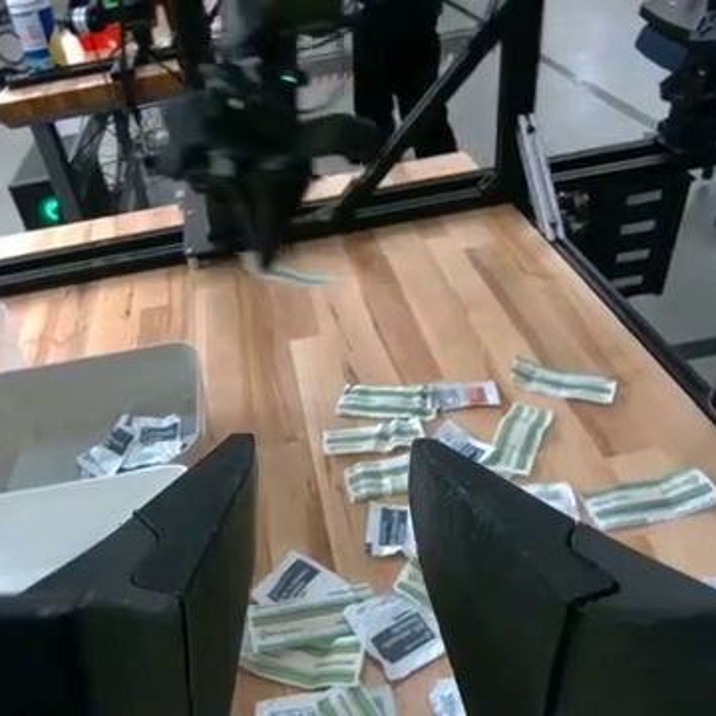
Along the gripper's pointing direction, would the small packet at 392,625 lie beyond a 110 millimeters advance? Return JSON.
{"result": true}
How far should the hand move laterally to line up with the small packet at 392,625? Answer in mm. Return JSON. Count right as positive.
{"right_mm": 58}
